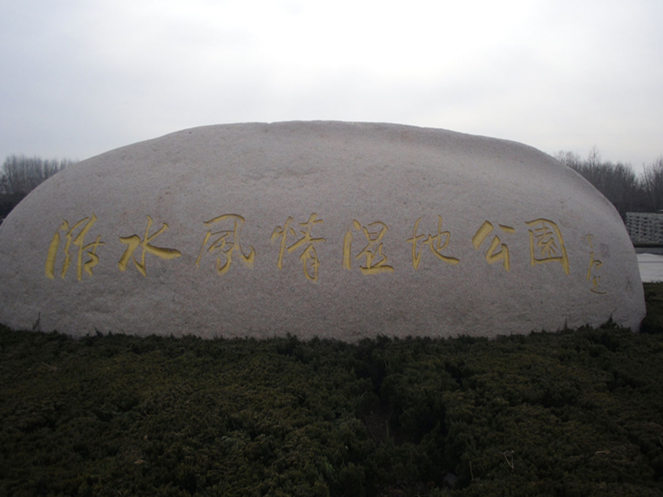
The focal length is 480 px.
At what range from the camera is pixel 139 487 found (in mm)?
1914

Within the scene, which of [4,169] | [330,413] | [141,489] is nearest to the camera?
[141,489]

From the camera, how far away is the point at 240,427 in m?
2.38

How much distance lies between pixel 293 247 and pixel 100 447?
203 cm

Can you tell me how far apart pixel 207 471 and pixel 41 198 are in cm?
351

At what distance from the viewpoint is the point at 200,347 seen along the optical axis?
11.1ft

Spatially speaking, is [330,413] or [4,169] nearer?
[330,413]

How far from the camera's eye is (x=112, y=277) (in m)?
3.86

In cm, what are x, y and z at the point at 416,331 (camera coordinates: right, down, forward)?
(66, 64, 370)

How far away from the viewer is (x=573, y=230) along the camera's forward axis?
425cm

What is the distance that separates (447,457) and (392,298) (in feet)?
4.94

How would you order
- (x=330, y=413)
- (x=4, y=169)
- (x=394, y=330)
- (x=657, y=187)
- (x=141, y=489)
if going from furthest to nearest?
(x=4, y=169), (x=657, y=187), (x=394, y=330), (x=330, y=413), (x=141, y=489)

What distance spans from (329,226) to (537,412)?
2.05 metres

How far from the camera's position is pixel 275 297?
371cm

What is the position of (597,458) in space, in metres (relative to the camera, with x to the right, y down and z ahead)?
(1.18, 0.93, 2.11)

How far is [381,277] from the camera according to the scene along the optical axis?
377 centimetres

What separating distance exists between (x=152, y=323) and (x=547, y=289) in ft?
10.6

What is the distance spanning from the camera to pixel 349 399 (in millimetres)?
2795

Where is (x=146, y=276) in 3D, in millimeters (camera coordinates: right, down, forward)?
(-1487, 222, 3826)

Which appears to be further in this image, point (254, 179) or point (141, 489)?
point (254, 179)

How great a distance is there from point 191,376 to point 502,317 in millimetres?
2401

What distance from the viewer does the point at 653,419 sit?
2.43 meters

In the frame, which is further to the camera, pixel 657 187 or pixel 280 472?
pixel 657 187
